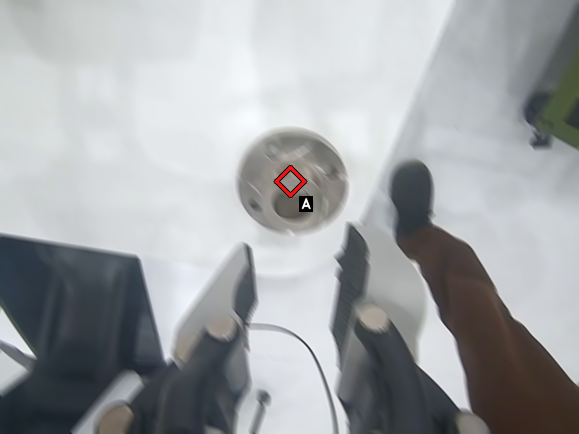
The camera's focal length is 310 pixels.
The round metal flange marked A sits 14cm from the camera.
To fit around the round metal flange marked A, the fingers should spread 6cm.
